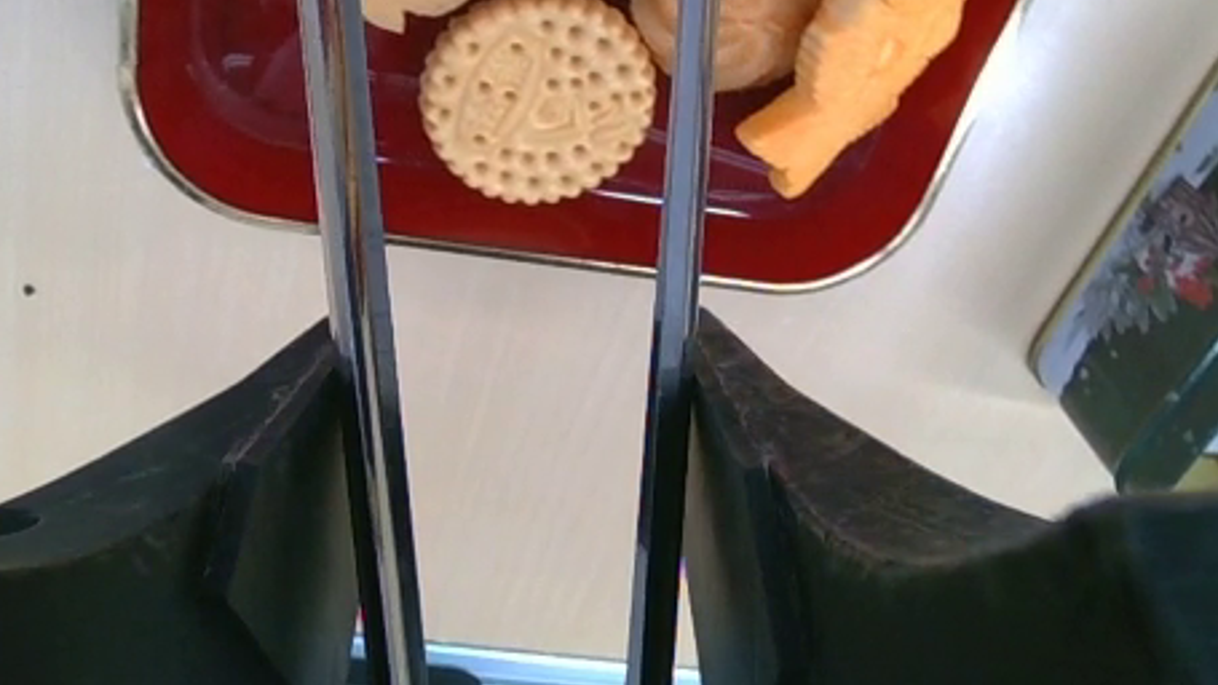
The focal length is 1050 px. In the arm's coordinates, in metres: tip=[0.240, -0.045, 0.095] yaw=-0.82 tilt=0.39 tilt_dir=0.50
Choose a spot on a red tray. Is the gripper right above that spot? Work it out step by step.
Red tray: at (212, 84)
Spot straight below the gripper: (501, 114)
Error right in the picture ≈ -0.058 m
Error up in the picture ≈ 0.006 m
Picture right, in the arm's axes = (cos(yaw), sin(yaw)) = (cos(-0.82), sin(-0.82)) = (0.682, -0.731)
Picture up, in the arm's axes = (-sin(yaw), cos(yaw)) = (0.731, 0.682)
Move = error right * picture right + error up * picture up = -0.058 * (0.682, -0.731) + 0.006 * (0.731, 0.682) = (-0.035, 0.046) m
New position = tip + move = (0.240, -0.045) + (-0.035, 0.046) = (0.205, 0.001) m
Length of the move = sqrt((-0.035)^2 + 0.046^2) = 0.058 m
Lined up (within 0.02 m)? 0.058 >= 0.02, so no
